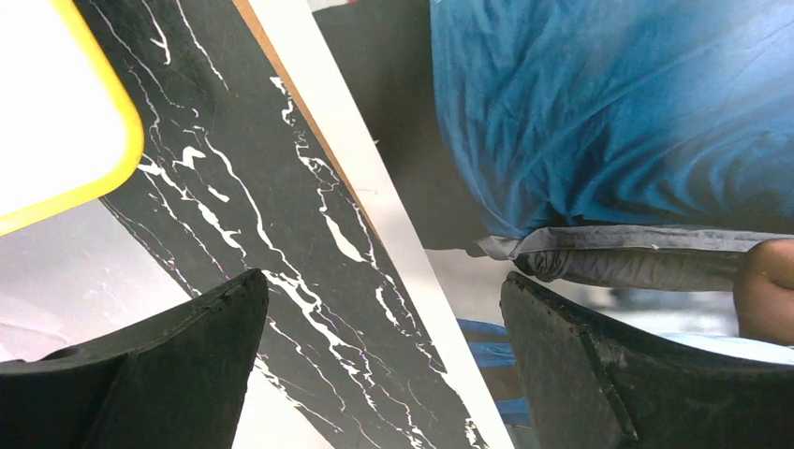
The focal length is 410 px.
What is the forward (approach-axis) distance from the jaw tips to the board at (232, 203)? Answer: 4.7 centimetres
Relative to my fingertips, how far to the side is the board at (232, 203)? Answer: Left 7.1 centimetres
